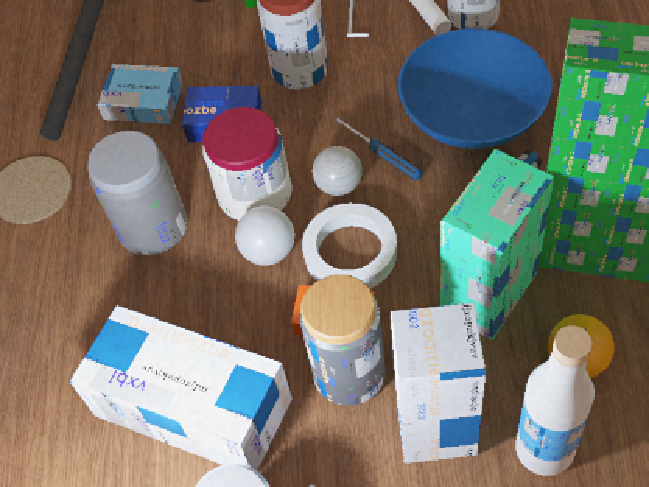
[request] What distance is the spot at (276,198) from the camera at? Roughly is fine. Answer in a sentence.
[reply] The picture puts the spot at (276,198) at a depth of 113cm.
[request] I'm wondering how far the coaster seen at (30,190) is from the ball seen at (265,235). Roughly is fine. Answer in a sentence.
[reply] The distance from the ball seen at (265,235) to the coaster seen at (30,190) is 33cm.
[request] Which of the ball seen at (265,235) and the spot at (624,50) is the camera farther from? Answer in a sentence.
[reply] Between the spot at (624,50) and the ball seen at (265,235), the one that lies farther from the camera is the ball seen at (265,235).
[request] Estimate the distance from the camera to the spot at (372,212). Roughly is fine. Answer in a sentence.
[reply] Relative to the camera, the spot at (372,212) sits at a depth of 112cm.
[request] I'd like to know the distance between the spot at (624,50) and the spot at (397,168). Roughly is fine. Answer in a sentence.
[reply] Taking depth into account, the spot at (624,50) and the spot at (397,168) are 40cm apart.
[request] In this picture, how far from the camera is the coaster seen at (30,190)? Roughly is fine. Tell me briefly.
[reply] The coaster seen at (30,190) is at a depth of 121cm.
